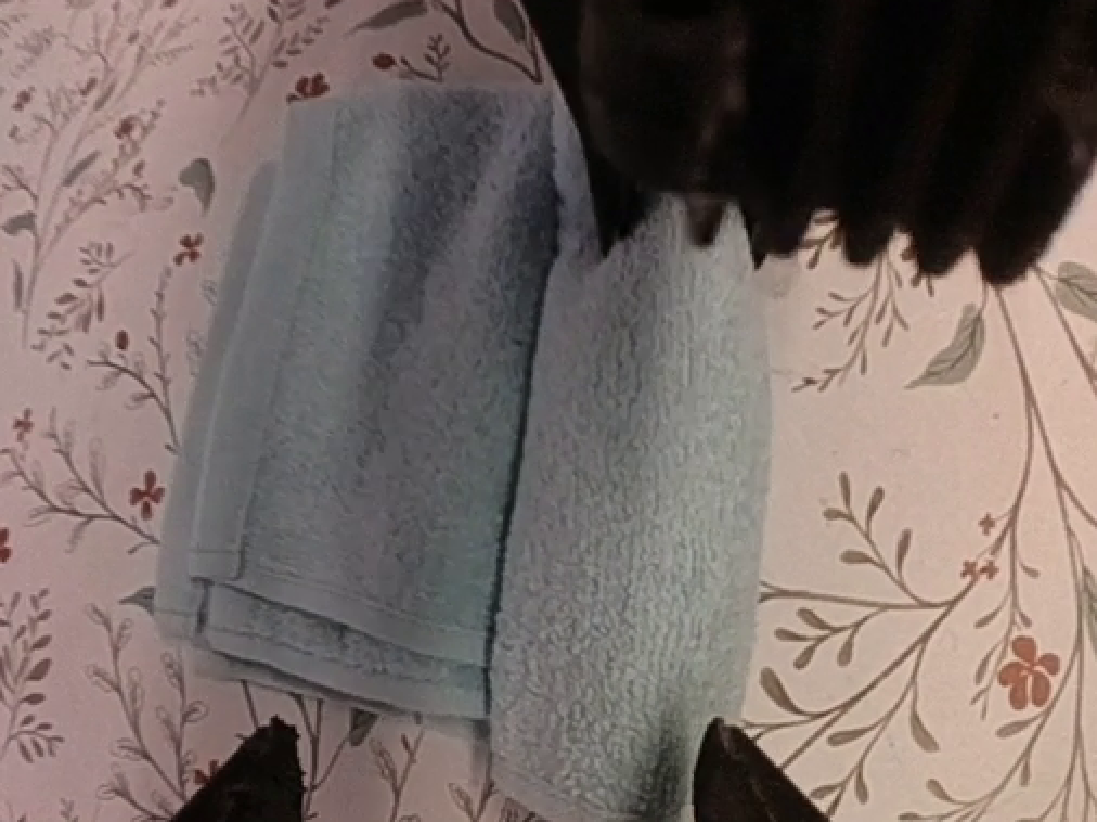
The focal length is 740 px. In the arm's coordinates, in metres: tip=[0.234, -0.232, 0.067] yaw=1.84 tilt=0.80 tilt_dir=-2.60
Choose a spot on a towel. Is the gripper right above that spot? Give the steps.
Towel: at (471, 478)
Going straight down, the gripper lands at: (532, 742)
Error right in the picture: about -0.018 m
Error up in the picture: about 0.052 m
Picture right, in the arm's axes = (cos(yaw), sin(yaw)) = (cos(1.84), sin(1.84)) = (-0.266, 0.964)
Picture up, in the arm's axes = (-sin(yaw), cos(yaw)) = (-0.964, -0.266)
Move = error right * picture right + error up * picture up = -0.018 * (-0.266, 0.964) + 0.052 * (-0.964, -0.266) = (-0.045, -0.031) m
Target = tip + move = (0.234, -0.232) + (-0.045, -0.031) = (0.189, -0.263) m
Distance to move = sqrt((-0.045)^2 + (-0.031)^2) = 0.055 m
Lined up (within 0.02 m)? 0.055 >= 0.02, so no
